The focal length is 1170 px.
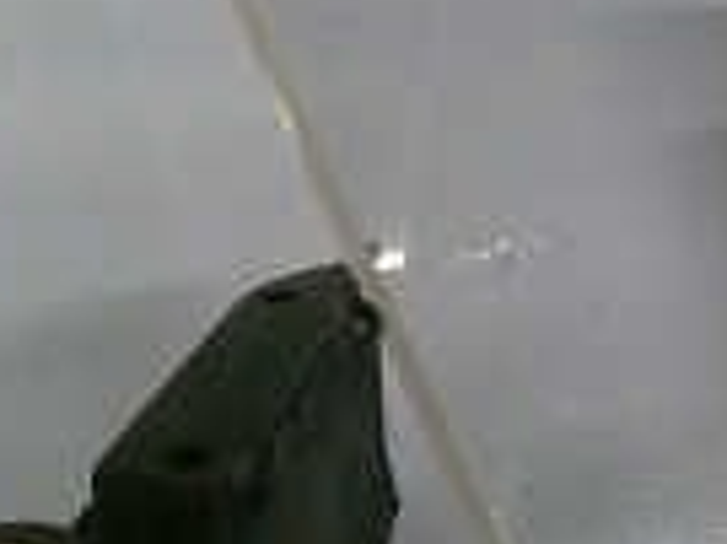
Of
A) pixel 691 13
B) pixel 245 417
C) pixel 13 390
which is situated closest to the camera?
pixel 245 417

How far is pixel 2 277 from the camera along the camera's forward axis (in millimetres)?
120

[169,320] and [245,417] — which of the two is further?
[169,320]

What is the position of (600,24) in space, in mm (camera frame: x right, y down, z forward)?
(33, -34, 161)

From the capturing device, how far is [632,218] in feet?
0.483

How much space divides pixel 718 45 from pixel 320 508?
0.113 meters

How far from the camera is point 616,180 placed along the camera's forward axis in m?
0.149

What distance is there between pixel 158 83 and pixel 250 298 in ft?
0.165

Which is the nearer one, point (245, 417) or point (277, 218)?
point (245, 417)

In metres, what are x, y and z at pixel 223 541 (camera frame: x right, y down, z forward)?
(-0.007, 0.015, 0.068)

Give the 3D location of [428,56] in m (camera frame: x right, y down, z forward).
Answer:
(0.009, -0.026, 0.148)

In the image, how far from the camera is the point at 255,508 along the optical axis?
70mm

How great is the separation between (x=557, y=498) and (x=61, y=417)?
0.050m

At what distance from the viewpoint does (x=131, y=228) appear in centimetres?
12.6

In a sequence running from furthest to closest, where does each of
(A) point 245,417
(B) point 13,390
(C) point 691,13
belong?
(C) point 691,13 → (B) point 13,390 → (A) point 245,417

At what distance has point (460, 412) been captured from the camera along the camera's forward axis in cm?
12.7

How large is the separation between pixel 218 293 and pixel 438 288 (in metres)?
0.024

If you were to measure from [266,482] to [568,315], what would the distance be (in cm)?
7.1

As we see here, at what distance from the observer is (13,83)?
129mm

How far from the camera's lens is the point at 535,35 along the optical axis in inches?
6.14

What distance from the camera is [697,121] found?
159 millimetres

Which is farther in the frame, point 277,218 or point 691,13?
point 691,13

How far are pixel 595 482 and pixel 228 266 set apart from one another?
45 mm
